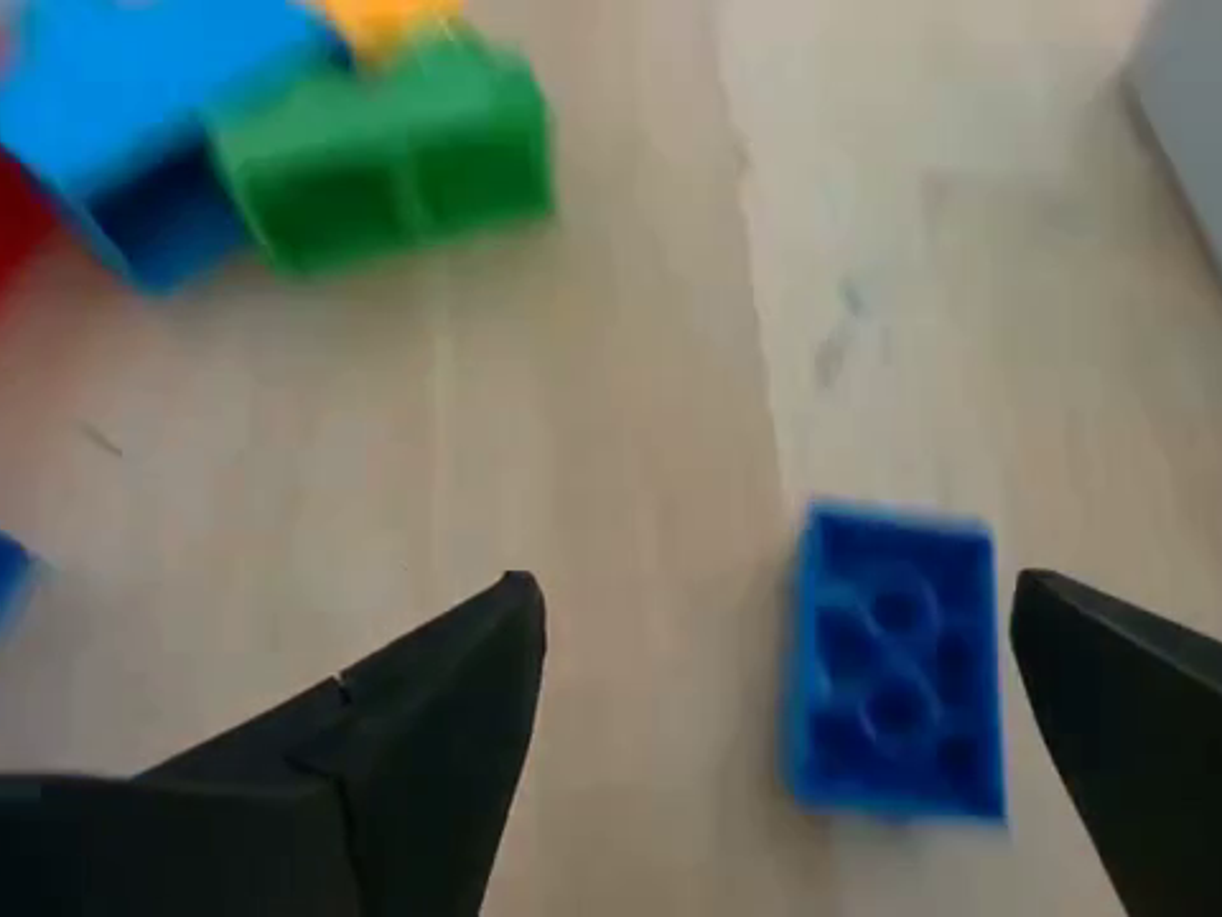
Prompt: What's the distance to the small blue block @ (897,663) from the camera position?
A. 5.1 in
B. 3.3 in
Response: A. 5.1 in

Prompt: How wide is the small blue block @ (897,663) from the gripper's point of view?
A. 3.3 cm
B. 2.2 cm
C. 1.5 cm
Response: A. 3.3 cm

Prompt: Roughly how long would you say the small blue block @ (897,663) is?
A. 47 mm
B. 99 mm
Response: A. 47 mm

